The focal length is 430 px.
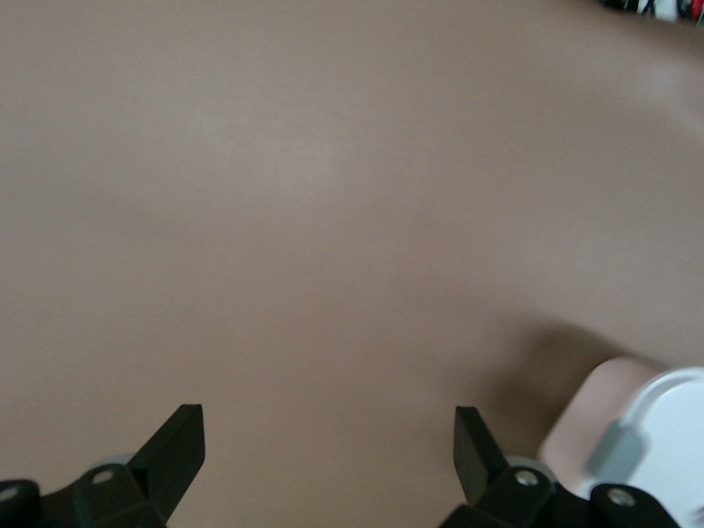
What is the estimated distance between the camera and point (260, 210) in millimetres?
576

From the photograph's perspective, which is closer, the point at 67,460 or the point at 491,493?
the point at 491,493

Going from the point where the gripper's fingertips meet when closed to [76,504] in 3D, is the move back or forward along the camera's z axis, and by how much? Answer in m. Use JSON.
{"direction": "back", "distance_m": 0.067}

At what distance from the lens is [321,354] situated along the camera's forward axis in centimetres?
58.9

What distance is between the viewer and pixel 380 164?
55.7cm

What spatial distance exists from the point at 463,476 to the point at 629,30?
0.607 metres

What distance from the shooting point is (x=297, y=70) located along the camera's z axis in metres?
0.553

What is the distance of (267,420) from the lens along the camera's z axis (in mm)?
606

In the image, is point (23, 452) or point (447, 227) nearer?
point (447, 227)

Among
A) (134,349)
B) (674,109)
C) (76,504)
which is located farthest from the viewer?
(134,349)

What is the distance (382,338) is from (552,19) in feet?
1.504

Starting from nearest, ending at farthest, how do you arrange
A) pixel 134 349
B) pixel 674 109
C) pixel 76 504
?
pixel 76 504 → pixel 674 109 → pixel 134 349

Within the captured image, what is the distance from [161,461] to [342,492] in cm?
55.7

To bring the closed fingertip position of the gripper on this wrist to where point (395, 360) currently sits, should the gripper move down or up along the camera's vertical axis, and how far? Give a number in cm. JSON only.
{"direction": "down", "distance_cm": 6.2}

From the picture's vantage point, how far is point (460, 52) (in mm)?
535

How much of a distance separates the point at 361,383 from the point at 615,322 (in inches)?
13.58

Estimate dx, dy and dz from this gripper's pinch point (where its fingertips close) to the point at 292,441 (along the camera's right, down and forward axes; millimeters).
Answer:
(-80, 184, 442)

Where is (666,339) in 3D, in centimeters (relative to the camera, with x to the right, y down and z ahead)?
(40.4, 9.2, 54.9)

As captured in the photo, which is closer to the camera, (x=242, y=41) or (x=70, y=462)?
(x=242, y=41)

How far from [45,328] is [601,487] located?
732 millimetres

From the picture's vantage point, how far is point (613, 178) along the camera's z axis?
53.4 cm

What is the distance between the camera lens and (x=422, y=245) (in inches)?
22.17

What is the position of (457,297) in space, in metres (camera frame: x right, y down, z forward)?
(0.135, 0.038, 0.566)

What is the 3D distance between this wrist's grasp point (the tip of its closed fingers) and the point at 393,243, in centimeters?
41.7

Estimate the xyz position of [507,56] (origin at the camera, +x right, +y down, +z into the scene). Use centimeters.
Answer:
(19.1, -26.6, 53.1)

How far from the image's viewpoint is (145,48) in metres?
0.567

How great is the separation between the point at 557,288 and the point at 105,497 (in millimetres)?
559
